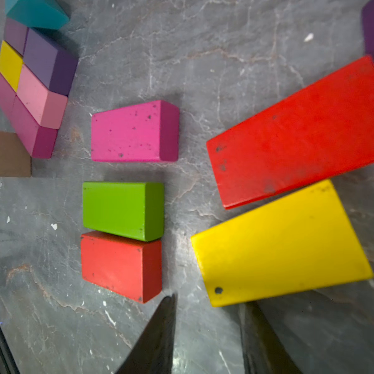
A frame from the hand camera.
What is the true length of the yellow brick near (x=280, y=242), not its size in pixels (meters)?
Approximately 0.06 meters.
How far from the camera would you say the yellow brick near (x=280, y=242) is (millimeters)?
The yellow brick near (x=280, y=242) sits about 74 millimeters away.
